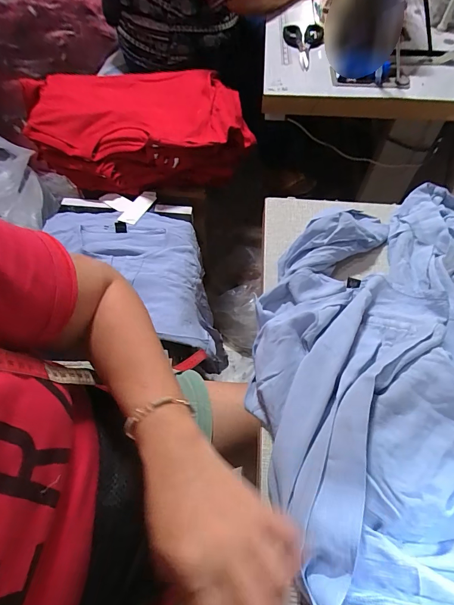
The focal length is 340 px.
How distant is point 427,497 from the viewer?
256mm

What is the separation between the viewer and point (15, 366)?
26.3 centimetres

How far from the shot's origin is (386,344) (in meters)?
0.338

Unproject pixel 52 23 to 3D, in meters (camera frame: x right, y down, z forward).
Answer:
(-0.527, -0.841, 1.036)

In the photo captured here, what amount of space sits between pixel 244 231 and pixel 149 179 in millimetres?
640

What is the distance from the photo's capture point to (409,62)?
733mm

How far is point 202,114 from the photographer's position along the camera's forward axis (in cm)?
83.9

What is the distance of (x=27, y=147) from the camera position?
50.54 inches

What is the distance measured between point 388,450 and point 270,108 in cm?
65.0

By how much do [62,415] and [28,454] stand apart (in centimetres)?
4.3

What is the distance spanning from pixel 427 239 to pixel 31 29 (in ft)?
4.238

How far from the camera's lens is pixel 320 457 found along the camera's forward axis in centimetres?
28.0

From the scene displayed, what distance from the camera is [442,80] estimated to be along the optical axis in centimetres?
73.9

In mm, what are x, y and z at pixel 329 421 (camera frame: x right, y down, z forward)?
(86, 100, 289)

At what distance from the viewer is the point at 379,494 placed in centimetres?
26.7

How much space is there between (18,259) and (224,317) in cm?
88.2

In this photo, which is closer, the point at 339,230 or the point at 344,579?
the point at 344,579

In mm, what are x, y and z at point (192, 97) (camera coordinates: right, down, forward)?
(-87, -520, 872)

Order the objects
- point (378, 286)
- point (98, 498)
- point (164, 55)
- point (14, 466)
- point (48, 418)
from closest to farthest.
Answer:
point (14, 466) < point (48, 418) < point (98, 498) < point (378, 286) < point (164, 55)

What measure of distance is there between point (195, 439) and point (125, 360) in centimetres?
9.8

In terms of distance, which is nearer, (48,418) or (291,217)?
(48,418)

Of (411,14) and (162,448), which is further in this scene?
(411,14)

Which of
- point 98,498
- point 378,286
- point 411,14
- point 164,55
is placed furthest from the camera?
point 164,55
